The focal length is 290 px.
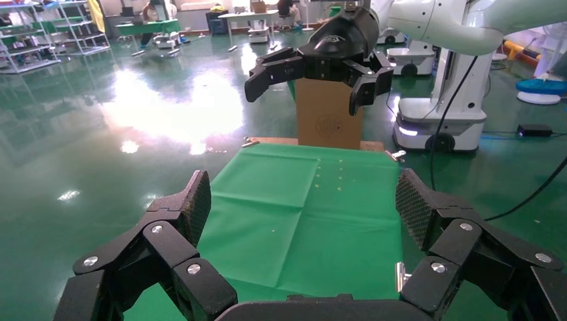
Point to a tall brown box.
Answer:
[329,120]

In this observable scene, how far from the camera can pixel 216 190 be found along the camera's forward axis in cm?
78.3
